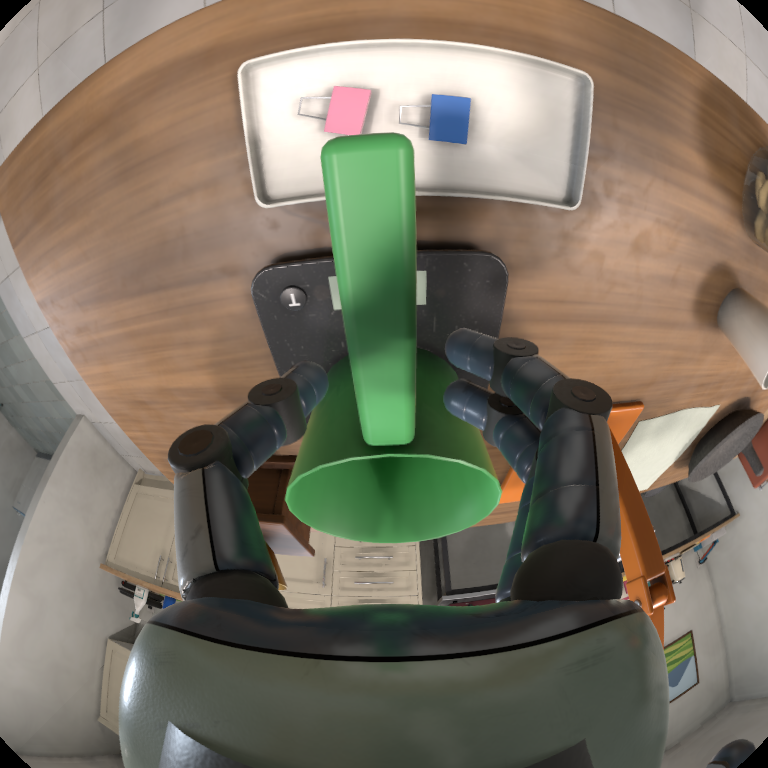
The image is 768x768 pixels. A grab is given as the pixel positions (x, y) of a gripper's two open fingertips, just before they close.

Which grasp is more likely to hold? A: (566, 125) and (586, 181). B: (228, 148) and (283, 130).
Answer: B

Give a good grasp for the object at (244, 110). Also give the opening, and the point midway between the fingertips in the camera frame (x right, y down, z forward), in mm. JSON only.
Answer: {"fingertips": [[422, 27], [424, 68]], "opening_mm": 28, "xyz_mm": [21, -178, 97]}

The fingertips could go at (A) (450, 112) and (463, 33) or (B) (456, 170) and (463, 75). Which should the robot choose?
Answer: B

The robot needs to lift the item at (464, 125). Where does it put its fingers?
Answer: [[444, 88], [446, 153]]

